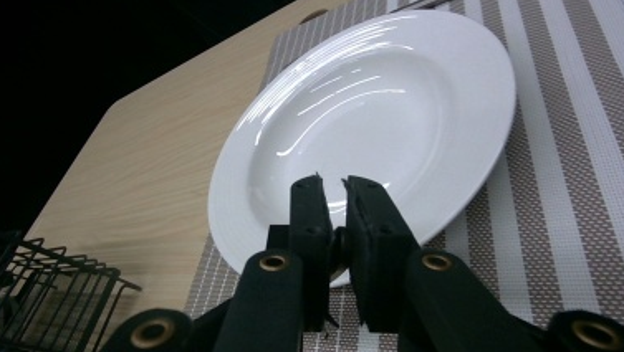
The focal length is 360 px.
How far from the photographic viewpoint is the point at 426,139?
0.22 metres

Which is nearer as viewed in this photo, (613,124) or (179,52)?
(613,124)

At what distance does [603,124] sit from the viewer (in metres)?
0.18

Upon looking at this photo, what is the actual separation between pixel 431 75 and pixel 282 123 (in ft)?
0.40

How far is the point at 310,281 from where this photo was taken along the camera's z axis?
0.08 metres

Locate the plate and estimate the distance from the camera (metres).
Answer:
[383, 108], 0.264 metres

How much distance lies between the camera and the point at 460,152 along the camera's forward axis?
17.9 centimetres

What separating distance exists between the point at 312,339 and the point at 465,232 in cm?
10.2

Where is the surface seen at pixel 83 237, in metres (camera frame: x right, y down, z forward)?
(-0.299, 0.080, 0.459)

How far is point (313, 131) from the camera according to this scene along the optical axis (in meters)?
0.29

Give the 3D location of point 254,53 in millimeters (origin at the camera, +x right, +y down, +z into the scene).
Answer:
(-77, -162, 476)

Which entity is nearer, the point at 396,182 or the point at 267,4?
the point at 396,182

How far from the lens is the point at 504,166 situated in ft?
0.64

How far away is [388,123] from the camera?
25.3 cm

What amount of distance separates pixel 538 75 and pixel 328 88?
145mm

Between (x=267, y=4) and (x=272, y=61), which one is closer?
(x=272, y=61)

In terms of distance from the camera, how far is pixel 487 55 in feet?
0.65

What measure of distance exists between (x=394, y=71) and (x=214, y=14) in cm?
168.4
